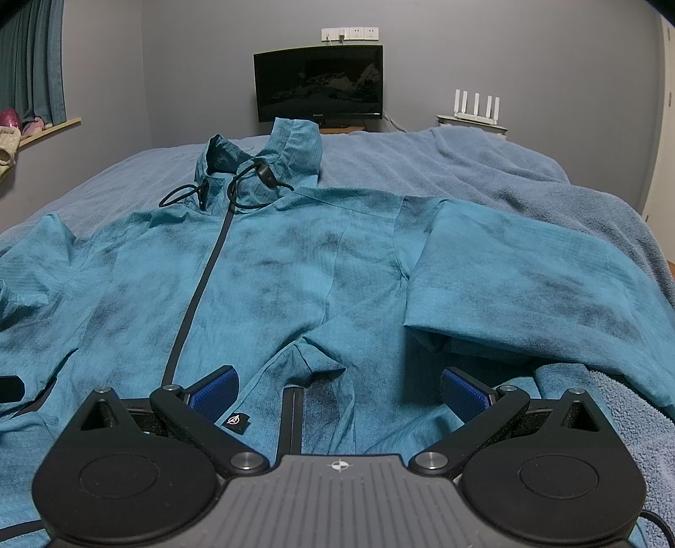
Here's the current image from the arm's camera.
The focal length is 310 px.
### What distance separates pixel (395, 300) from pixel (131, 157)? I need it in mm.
1410

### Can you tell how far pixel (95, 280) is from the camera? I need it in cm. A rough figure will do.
40

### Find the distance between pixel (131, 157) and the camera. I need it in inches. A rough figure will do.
43

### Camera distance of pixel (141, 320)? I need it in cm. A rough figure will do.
35

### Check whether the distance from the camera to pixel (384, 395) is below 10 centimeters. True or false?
False

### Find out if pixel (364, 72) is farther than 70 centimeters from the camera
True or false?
True

